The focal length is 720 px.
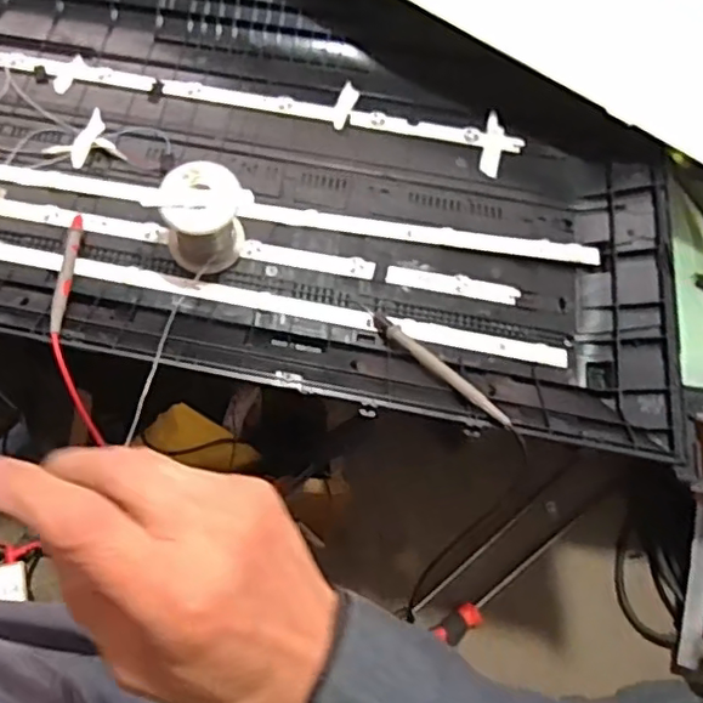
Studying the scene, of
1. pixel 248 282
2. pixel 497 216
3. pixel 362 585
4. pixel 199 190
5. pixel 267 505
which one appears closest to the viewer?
pixel 267 505

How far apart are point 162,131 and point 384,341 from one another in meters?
0.273

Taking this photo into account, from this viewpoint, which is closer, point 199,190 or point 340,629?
point 340,629

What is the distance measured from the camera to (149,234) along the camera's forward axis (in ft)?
1.874

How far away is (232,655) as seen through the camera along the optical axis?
0.249 metres

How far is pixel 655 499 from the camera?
2.814 feet

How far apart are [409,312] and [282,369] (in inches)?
4.92

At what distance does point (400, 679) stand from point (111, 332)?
0.322 m

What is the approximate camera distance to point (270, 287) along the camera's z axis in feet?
1.872

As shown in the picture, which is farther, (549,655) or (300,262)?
(549,655)

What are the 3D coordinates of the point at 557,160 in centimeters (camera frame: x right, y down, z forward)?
(17.7, -16.9, 65.5)

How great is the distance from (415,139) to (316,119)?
3.61 inches

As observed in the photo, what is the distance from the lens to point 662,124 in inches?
24.65

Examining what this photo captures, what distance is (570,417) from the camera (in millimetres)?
541

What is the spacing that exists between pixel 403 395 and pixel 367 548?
33.3 centimetres

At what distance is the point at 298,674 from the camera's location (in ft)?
0.890

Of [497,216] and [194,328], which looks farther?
[497,216]

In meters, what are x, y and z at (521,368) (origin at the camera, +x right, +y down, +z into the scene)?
(0.126, 0.012, 0.575)

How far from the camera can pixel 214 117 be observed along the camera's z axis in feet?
2.068

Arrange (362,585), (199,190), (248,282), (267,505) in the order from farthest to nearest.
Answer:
(362,585), (248,282), (199,190), (267,505)

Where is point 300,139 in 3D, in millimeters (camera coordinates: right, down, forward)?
(-47, -192, 637)

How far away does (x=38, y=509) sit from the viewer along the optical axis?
0.230m

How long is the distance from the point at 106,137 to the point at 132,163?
3.7cm
